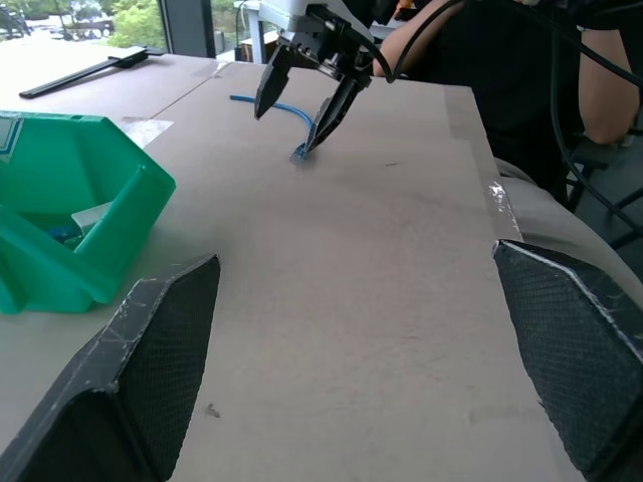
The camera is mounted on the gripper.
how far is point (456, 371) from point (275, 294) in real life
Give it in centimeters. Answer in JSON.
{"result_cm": 11.3}
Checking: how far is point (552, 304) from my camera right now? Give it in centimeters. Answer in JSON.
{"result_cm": 7.7}
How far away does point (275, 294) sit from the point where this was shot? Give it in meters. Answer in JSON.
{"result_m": 0.247}
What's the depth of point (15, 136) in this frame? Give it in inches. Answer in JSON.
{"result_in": 10.5}
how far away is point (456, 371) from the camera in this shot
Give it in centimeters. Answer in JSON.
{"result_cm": 20.6}
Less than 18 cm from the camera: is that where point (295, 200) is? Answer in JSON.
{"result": false}
